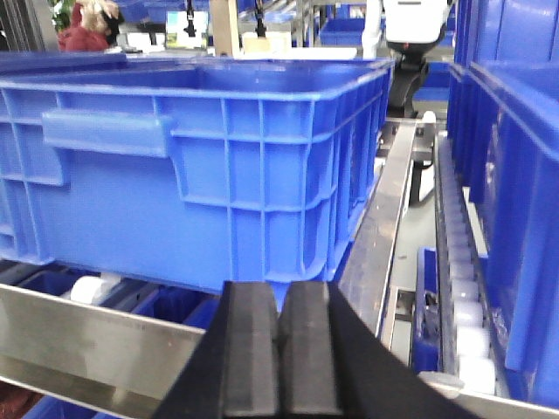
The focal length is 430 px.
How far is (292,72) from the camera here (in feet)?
2.21

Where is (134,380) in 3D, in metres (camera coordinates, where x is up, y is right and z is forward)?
(-0.144, -0.112, 0.338)

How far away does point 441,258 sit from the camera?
1.607 feet

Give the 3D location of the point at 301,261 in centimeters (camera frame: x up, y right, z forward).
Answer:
(-4.9, 1.7, 31.6)

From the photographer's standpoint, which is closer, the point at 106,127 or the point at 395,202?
the point at 106,127

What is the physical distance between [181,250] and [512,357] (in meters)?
0.24

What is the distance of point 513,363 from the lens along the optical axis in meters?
0.27

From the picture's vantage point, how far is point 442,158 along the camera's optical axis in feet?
2.62

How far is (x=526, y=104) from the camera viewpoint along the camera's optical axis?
0.26 m

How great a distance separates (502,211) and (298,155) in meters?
0.17

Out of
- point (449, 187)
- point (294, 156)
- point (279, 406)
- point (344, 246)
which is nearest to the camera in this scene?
point (279, 406)

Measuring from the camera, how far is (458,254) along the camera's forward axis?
0.47m

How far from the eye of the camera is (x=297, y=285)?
10.7 centimetres

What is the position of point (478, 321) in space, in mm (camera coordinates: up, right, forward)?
(-104, 164, 357)

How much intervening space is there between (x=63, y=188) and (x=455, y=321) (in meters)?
0.34

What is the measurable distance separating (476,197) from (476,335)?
257mm

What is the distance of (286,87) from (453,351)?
1.554 ft

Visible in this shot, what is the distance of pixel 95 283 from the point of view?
1.266 ft

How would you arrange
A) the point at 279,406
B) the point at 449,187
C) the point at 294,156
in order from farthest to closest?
the point at 449,187
the point at 294,156
the point at 279,406

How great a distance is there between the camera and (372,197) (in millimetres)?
558

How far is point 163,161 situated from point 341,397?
0.862 feet

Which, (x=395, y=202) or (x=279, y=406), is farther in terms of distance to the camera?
(x=395, y=202)

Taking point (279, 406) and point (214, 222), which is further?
point (214, 222)
